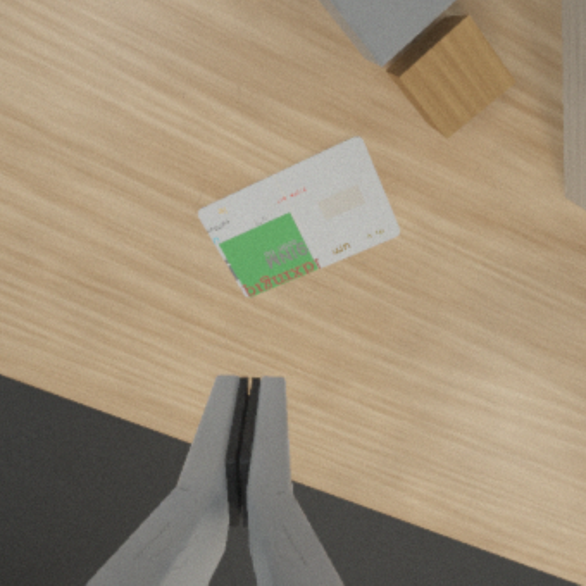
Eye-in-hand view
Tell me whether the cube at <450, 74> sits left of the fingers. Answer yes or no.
no
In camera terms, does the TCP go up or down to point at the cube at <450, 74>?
up
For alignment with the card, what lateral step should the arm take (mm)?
10 mm right
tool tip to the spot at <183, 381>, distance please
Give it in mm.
~192 mm
